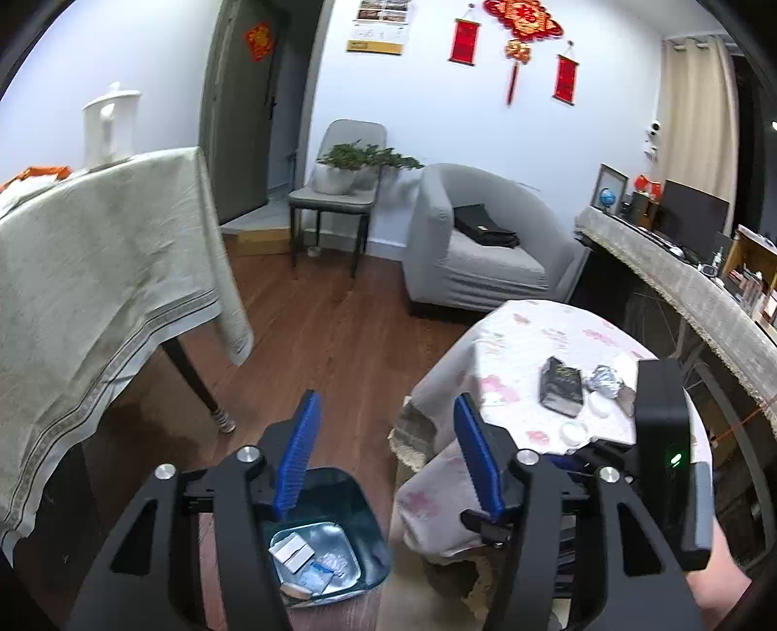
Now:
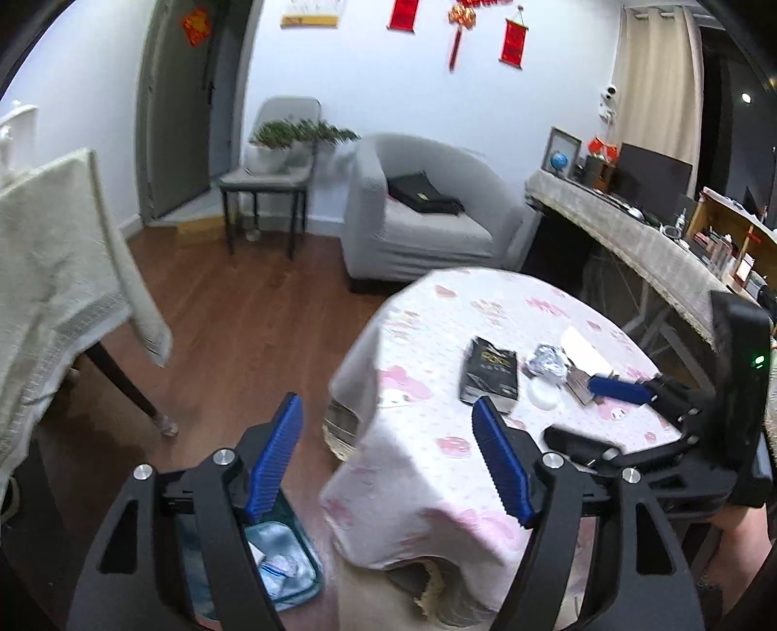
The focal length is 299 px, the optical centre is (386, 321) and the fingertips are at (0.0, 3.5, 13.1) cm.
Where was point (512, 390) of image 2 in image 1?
[580, 398]
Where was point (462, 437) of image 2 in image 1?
[542, 431]
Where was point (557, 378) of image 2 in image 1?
[610, 393]
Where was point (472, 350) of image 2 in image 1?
[549, 366]
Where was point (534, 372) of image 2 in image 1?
[592, 387]
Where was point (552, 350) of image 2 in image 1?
[608, 370]
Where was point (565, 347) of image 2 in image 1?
[617, 369]
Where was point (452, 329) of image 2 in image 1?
[529, 350]
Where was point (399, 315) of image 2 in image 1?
[489, 336]
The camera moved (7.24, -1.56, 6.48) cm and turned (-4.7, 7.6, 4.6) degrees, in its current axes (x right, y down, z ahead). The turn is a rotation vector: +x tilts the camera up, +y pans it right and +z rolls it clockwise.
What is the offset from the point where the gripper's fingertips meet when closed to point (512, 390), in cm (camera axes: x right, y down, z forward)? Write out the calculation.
Same point in image 1: (580, 398)
Lens distortion: too large to triangulate
Depth: about 24.7 cm
Right of the camera: about 11.3 cm
Down from the camera: about 6.2 cm
From the fingertips = (right, down, depth) - fingertips = (11.3, 6.2, 24.7) - (0.0, 3.5, 13.1) = (11.3, 2.7, 11.6) cm
Would closing now pinch that exact spot? no
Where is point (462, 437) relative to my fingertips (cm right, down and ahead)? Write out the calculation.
Same point in image 1: (542, 431)
Lens distortion: too large to triangulate
Depth: about 22.9 cm
Right of the camera: about 6.3 cm
Down from the camera: about 9.6 cm
From the fingertips = (right, down, depth) - fingertips = (6.3, 9.6, 22.9) - (0.0, 3.5, 13.1) = (6.3, 6.1, 9.8) cm
Would closing now pinch that exact spot? no
